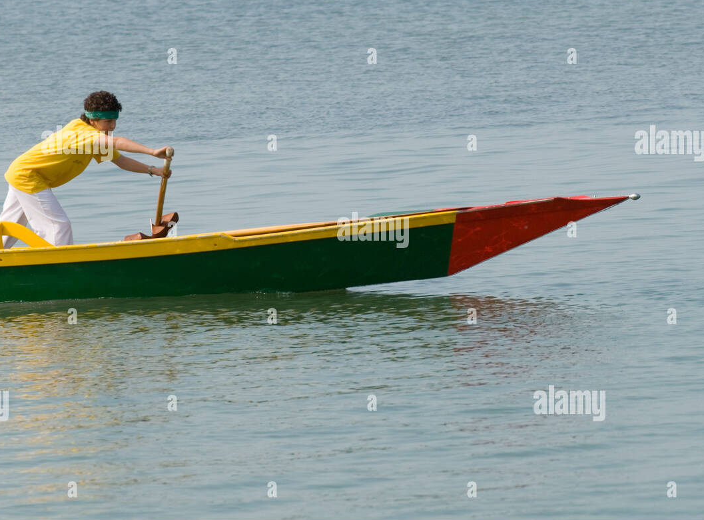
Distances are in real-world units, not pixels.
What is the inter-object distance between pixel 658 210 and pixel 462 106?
8039 millimetres

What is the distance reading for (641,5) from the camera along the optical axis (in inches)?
1289

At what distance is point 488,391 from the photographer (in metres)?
10.0

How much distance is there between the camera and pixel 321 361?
11.0 meters

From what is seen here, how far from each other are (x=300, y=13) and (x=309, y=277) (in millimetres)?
21147

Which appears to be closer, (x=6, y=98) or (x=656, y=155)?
(x=656, y=155)

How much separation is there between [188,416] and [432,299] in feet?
12.4

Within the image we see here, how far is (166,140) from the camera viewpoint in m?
22.6

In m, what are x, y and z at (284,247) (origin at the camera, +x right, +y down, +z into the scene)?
(-0.55, -0.10, 12.66)

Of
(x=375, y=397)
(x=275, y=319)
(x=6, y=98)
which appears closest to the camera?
(x=375, y=397)

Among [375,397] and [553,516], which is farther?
[375,397]

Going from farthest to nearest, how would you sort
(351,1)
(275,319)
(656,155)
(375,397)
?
(351,1)
(656,155)
(275,319)
(375,397)

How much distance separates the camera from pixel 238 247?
12678 mm

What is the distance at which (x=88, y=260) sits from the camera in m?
12.7

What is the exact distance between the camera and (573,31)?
29.9 metres

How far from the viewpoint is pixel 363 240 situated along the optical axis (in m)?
12.5

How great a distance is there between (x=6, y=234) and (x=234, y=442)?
4.39m

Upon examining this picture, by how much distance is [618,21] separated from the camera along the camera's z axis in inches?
1220

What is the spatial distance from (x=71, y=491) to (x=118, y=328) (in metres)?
4.02

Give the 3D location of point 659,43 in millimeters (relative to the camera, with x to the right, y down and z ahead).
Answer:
(5708, -4018, 28710)

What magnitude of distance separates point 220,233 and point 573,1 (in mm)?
22535

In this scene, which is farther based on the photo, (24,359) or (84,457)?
(24,359)

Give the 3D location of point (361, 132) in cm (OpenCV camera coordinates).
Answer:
(14, -185, 2244)
